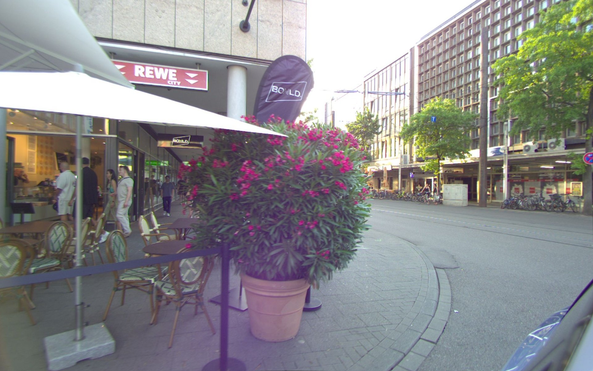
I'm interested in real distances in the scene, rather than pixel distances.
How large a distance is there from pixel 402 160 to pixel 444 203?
9749 millimetres

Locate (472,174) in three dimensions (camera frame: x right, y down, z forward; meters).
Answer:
(18.59, -1.11, 32.62)

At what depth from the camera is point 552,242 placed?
8573 mm

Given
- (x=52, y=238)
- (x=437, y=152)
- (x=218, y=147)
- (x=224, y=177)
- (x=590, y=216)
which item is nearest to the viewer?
(x=224, y=177)

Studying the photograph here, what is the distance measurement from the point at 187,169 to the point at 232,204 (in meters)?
0.69

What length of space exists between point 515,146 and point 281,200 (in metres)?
28.2

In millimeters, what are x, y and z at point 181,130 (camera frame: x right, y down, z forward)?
(-5564, -2550, 14705)

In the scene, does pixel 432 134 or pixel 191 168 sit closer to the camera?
pixel 191 168

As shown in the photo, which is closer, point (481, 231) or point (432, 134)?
point (481, 231)

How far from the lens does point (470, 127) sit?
84.2ft

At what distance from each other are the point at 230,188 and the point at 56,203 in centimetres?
763

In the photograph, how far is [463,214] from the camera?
16854mm

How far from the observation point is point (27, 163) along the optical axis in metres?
11.6

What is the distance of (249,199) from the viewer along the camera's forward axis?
2.36 meters

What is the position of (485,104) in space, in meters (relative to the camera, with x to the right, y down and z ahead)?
(13.62, -5.61, 22.23)

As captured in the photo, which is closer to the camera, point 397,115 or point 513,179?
point 513,179

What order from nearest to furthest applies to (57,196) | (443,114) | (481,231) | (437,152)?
(57,196)
(481,231)
(443,114)
(437,152)

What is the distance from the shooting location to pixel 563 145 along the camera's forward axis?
20.7 meters

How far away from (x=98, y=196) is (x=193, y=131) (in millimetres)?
8551

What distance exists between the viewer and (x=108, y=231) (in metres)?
7.05

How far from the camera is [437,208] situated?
2133 cm

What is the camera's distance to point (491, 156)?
24.2m

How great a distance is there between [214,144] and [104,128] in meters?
14.5
